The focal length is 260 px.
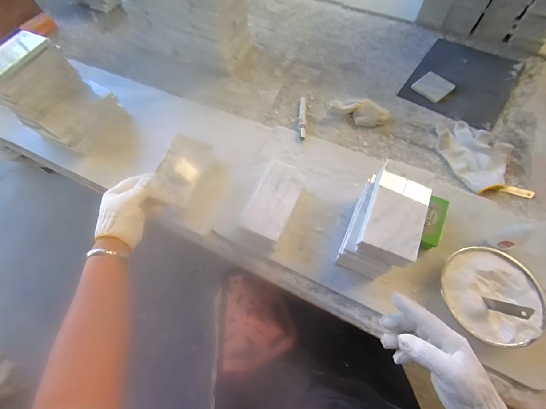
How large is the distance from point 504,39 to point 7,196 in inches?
92.34

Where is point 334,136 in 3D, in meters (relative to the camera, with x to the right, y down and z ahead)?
(0.148, -0.165, 0.638)

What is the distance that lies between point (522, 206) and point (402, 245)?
0.384 metres

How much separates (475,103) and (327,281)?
581 millimetres

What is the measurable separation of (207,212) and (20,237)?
1693 millimetres

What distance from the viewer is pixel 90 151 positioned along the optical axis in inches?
24.44

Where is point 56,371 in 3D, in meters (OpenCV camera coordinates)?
(-0.231, 0.179, 0.281)

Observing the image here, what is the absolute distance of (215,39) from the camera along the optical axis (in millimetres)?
651

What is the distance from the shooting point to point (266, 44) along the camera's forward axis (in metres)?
0.800

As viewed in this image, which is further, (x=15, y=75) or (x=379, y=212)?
(x=15, y=75)

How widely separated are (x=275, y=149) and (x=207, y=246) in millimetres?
265

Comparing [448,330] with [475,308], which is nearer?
[448,330]

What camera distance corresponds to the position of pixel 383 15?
31.75 inches

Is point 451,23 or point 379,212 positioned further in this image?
point 451,23

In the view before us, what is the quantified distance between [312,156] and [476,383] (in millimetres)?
449

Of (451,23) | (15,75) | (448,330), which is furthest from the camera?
(451,23)

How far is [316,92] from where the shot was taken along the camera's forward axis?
0.706 meters

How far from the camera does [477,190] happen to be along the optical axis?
0.553m

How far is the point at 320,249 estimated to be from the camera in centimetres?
51.1

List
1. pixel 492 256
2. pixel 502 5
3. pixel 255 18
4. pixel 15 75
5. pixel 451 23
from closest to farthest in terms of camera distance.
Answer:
pixel 492 256 → pixel 15 75 → pixel 502 5 → pixel 451 23 → pixel 255 18

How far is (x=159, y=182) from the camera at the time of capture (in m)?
0.468

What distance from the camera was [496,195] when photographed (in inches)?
21.83

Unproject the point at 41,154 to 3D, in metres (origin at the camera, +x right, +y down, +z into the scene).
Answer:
(-0.567, -0.122, 0.647)
